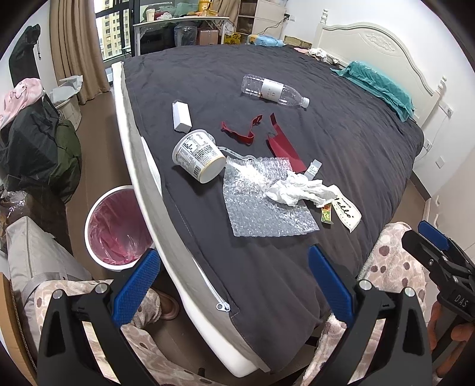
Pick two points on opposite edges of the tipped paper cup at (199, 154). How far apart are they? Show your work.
Real size: about 7.8 cm
Edges: (180, 139), (221, 171)
Size in pixels = sqrt((221 - 180)^2 + (171 - 139)^2) = 52 px
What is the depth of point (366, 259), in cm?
27.2
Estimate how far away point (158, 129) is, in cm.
32.4
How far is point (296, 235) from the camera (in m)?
0.254
